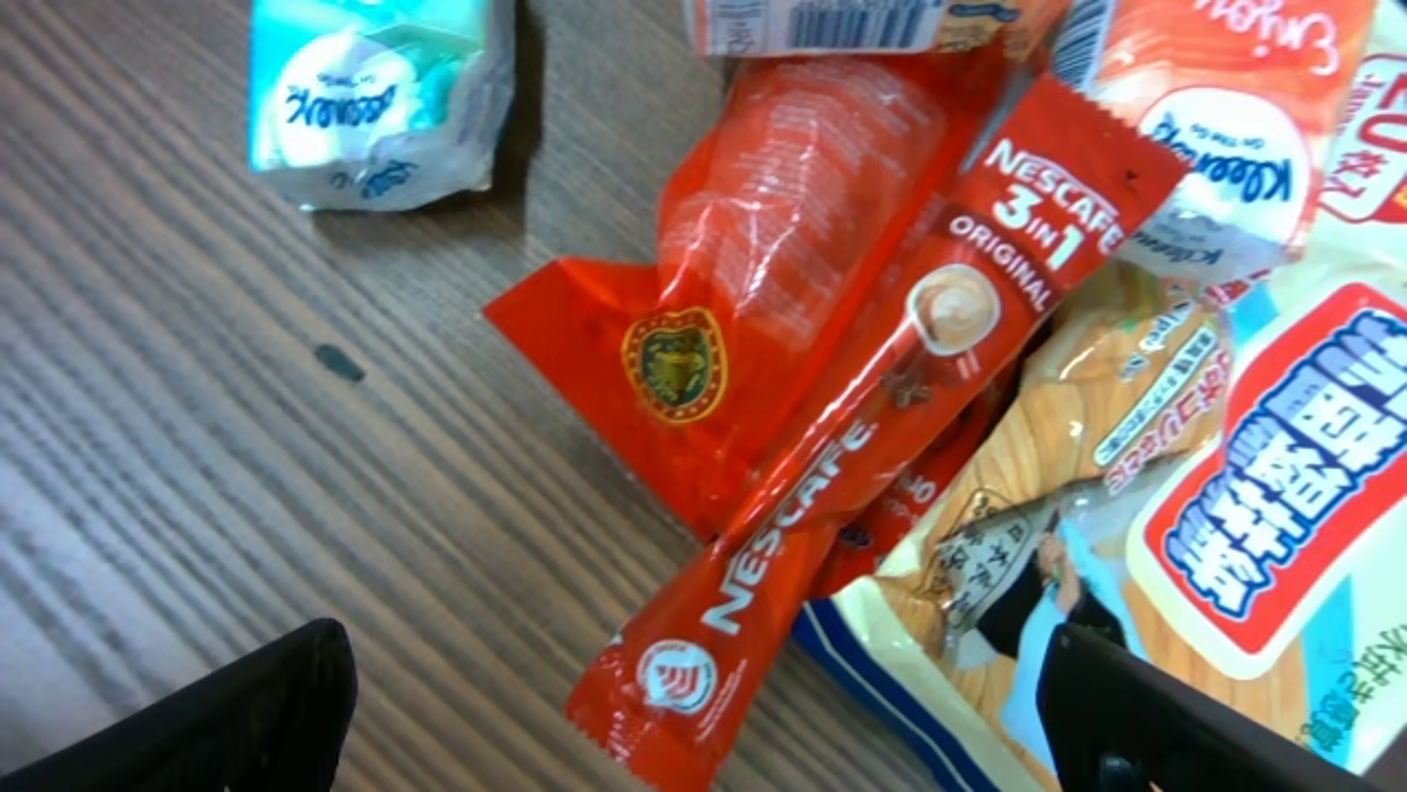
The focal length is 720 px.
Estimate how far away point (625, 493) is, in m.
0.177
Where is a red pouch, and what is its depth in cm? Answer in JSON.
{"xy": [682, 348], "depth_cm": 15.1}
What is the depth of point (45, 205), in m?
0.171
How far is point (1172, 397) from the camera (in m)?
0.155
